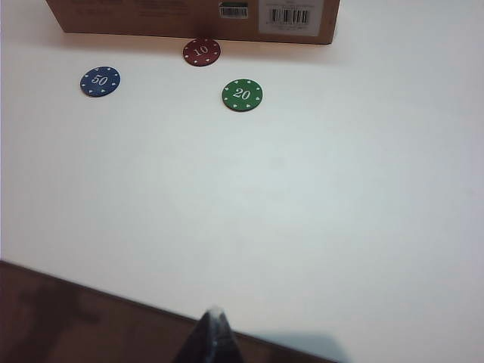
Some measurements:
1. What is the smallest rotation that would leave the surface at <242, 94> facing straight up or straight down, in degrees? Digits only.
1
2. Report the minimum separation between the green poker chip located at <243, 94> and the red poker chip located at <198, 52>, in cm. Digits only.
3.5
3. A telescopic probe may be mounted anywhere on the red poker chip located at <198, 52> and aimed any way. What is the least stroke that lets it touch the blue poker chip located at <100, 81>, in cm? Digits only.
6.7
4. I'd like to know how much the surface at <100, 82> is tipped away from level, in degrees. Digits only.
1
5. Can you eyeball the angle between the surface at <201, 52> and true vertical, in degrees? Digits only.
89
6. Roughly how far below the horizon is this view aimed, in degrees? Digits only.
61
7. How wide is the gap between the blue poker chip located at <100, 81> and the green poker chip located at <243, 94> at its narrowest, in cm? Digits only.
10.4
